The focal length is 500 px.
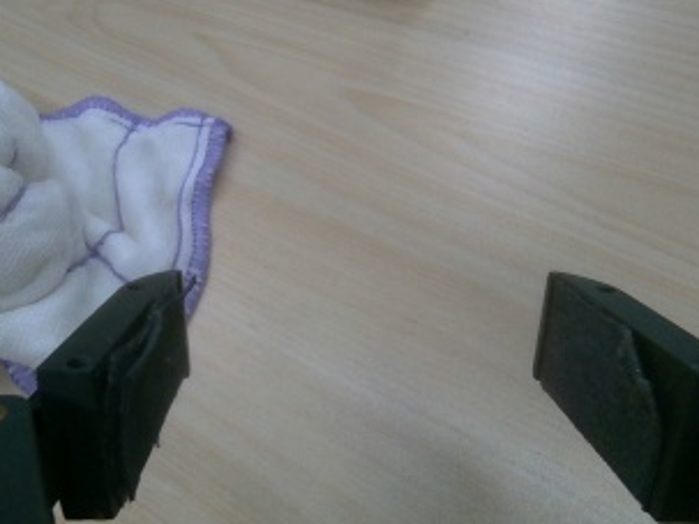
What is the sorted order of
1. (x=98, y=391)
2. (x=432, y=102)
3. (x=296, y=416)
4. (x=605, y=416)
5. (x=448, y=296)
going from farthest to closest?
(x=432, y=102) → (x=448, y=296) → (x=296, y=416) → (x=605, y=416) → (x=98, y=391)

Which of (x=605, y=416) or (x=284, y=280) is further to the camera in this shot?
(x=284, y=280)

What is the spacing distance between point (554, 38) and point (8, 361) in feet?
0.84

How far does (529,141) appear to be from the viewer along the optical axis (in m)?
0.20

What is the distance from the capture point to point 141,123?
0.19 meters

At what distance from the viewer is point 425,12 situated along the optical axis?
0.25 meters

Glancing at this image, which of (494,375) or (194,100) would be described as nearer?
(494,375)

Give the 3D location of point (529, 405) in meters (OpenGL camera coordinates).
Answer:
(0.049, -0.039, -0.141)

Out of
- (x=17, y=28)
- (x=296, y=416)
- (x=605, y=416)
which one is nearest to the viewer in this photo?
(x=605, y=416)

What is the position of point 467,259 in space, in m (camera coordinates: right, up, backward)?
(0.038, 0.001, -0.168)

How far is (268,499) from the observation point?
0.416ft

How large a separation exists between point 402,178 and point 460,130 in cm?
3.5

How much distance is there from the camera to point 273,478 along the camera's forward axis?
0.13 m

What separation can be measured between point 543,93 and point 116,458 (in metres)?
0.21

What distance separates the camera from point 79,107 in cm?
20.3

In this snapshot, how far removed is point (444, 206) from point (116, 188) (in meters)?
0.12

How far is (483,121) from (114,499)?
0.19 meters

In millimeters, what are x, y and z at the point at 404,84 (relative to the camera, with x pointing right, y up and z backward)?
(23, 77, -219)

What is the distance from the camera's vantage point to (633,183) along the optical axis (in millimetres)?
185

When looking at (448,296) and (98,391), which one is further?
(448,296)

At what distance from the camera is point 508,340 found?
15.2cm

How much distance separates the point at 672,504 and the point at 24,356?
15.9cm

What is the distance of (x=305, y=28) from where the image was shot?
9.61 inches
